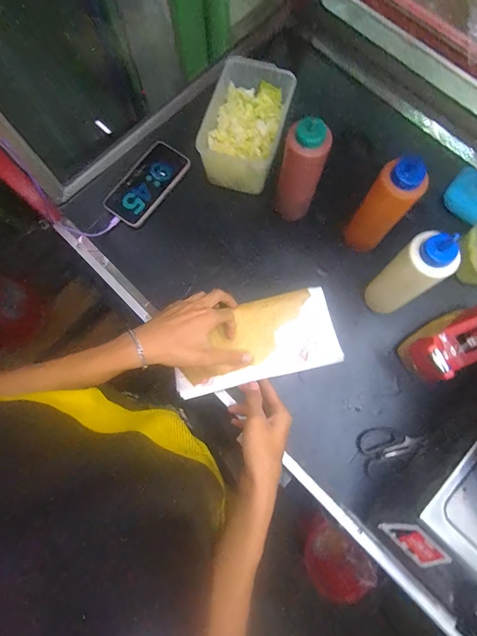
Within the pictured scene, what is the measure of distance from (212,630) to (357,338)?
1.402 ft

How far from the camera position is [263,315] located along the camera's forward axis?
53.7cm

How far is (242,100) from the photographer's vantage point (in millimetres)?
586

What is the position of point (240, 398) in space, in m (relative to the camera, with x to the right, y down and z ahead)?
(0.003, 0.123, 0.501)

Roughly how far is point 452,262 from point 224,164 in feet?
1.303

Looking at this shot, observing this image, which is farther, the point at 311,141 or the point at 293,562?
the point at 293,562

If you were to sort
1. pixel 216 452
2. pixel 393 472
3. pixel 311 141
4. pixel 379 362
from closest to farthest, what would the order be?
pixel 311 141, pixel 393 472, pixel 379 362, pixel 216 452

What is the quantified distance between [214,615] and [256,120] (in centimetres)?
72.4

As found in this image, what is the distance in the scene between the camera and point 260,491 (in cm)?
39.1

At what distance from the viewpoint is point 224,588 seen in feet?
1.183

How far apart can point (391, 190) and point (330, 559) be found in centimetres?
118.8

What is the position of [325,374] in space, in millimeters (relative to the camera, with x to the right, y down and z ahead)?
(144, 93, 540)

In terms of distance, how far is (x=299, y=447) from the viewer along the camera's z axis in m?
0.508

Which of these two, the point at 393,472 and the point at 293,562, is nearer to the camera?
the point at 393,472

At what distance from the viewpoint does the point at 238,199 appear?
24.20 inches

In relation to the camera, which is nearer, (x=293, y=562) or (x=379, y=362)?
(x=379, y=362)

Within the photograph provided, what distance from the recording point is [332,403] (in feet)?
1.718

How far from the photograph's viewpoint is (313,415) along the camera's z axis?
0.520m

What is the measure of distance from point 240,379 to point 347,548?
0.967 metres

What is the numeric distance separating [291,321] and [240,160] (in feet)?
0.984

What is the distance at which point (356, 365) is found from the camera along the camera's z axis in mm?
540

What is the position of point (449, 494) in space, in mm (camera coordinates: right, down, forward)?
(249, 208, 386)

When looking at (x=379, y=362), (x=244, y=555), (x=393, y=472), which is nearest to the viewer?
(x=244, y=555)
